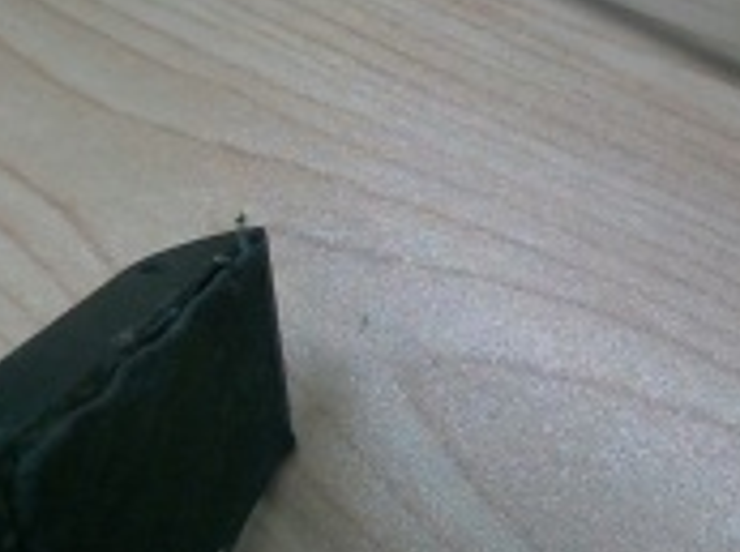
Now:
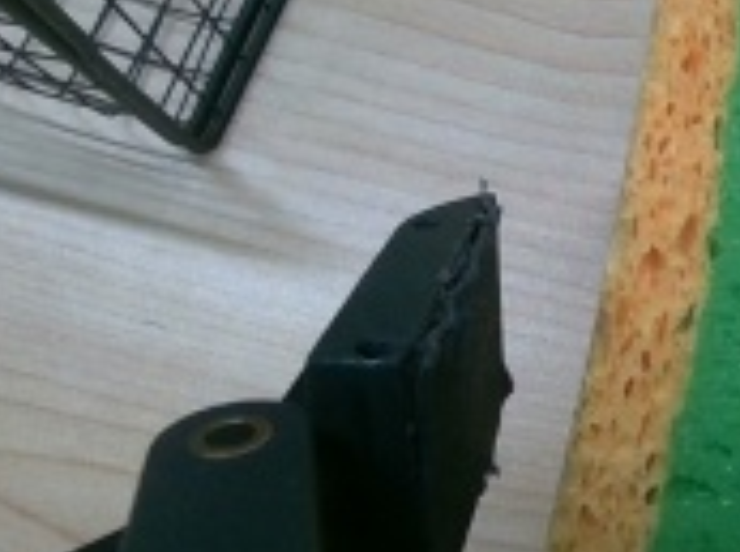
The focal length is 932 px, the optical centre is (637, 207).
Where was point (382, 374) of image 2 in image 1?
on the gripper
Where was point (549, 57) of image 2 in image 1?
out of view
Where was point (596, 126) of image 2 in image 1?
out of view
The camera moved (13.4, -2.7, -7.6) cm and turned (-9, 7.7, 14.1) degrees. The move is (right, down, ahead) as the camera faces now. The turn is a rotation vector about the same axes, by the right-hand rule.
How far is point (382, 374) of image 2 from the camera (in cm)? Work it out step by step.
Match in image 1: it moves with the camera, so can't triangulate
Depth by eye ≈ 7.1 cm
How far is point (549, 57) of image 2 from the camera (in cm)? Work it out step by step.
Match in image 1: out of view, so can't triangulate
Depth by eye ≈ 20.0 cm
